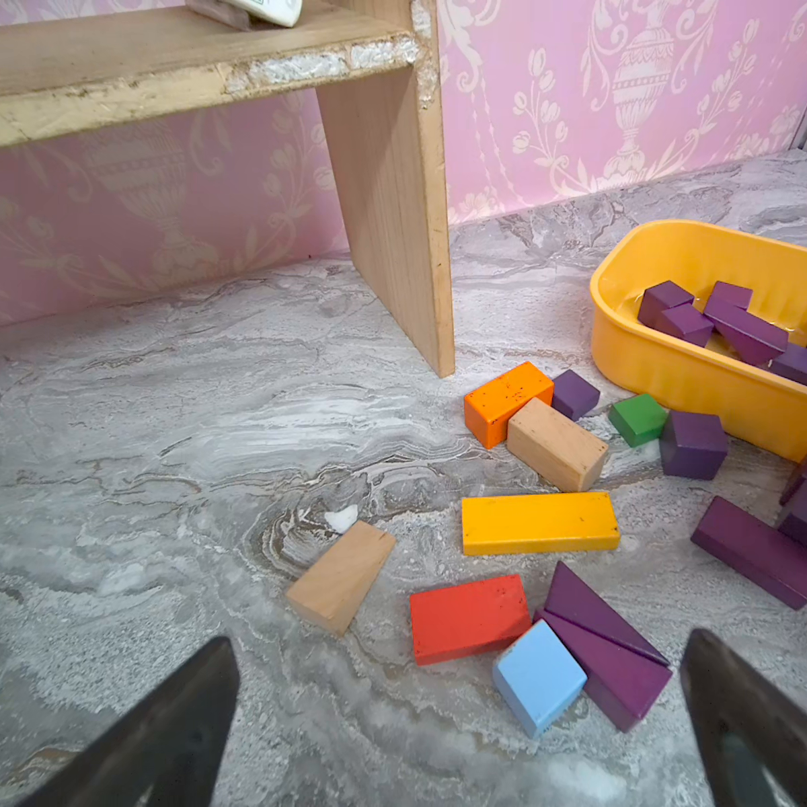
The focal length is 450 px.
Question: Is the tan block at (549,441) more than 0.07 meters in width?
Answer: No

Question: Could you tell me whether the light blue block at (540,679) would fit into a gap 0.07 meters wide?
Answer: Yes

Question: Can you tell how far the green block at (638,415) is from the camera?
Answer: 0.318 meters

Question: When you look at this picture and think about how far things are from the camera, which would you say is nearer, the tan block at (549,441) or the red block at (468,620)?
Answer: The red block

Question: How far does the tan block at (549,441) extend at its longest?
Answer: 0.064 meters

